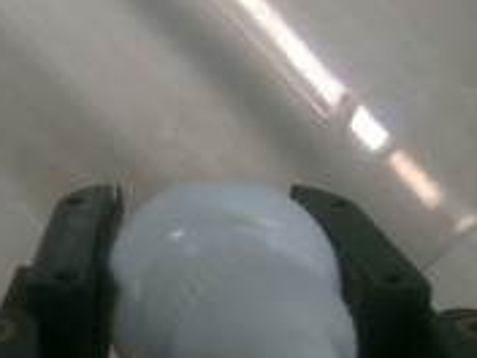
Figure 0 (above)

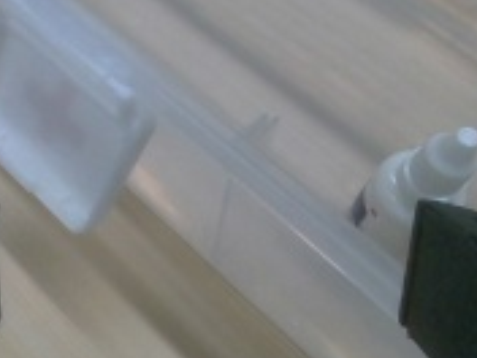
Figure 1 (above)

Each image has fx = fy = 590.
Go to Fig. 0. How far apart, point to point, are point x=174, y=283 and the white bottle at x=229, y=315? About 1.0 cm apart.
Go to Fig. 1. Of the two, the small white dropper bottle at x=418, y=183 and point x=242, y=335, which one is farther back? Point x=242, y=335 sits farther back.
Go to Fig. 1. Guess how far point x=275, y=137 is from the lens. Roughly 27.3 cm from the viewpoint.
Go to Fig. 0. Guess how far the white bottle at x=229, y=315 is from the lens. 6.5 cm, roughly.
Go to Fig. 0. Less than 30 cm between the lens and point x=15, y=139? yes
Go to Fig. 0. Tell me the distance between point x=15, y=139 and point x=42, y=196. roughly 1.6 cm
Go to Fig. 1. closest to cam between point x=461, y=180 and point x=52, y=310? point x=461, y=180
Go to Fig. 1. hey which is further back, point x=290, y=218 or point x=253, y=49 Probably point x=253, y=49.
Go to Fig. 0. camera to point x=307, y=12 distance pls I'd say 14.8 cm.
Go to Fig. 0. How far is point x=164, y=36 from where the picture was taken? Around 14.5 cm.
